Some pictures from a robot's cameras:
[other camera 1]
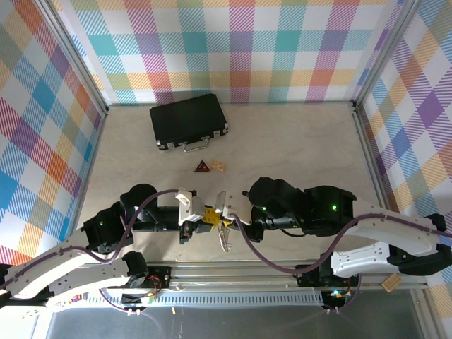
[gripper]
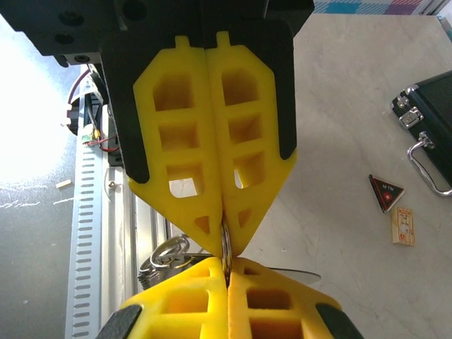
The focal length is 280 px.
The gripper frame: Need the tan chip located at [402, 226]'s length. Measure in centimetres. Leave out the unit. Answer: 6.1
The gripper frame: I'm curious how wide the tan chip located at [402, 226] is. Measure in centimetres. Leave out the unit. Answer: 3.3
